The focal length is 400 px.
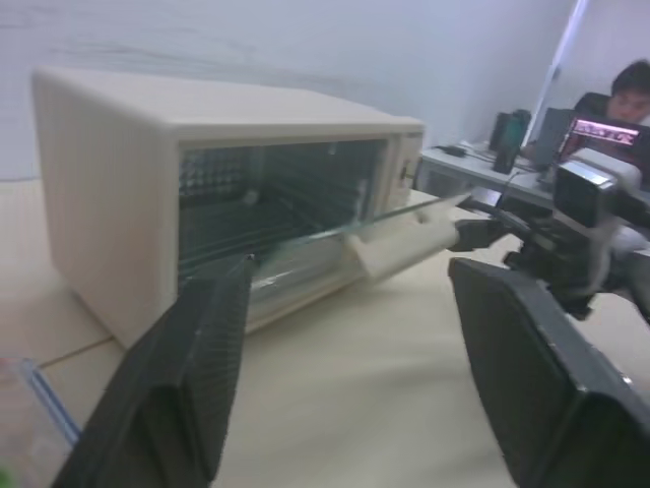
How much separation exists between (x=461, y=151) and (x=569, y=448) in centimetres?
136.1

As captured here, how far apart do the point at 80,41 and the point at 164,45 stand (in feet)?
0.37

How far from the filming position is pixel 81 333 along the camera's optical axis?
0.30 meters

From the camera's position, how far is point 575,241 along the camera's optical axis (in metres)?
0.30

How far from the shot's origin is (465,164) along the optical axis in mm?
1231

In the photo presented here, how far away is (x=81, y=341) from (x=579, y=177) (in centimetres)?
38.1

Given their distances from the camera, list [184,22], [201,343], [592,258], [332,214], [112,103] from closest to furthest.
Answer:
[201,343] → [112,103] → [592,258] → [332,214] → [184,22]

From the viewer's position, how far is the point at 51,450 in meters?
0.21

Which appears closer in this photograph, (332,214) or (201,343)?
(201,343)

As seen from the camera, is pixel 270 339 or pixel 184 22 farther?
pixel 184 22

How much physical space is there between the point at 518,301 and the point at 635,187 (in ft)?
0.91

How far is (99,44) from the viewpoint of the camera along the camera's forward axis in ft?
1.75

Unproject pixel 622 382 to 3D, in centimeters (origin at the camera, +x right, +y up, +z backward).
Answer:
(4.7, -2.2, -6.2)

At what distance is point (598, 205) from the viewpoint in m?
0.28

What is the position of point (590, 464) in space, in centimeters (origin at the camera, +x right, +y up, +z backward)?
(4.2, -3.5, -6.3)

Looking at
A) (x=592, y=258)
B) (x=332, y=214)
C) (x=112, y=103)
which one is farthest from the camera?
(x=332, y=214)

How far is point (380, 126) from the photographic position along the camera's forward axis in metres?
0.33

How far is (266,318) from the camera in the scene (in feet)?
1.01

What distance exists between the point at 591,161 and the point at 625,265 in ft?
0.32

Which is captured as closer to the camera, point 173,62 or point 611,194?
point 611,194

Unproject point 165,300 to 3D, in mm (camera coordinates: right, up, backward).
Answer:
(-95, -32, -237)

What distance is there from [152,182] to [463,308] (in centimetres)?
17.2

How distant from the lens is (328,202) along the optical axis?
17.23 inches
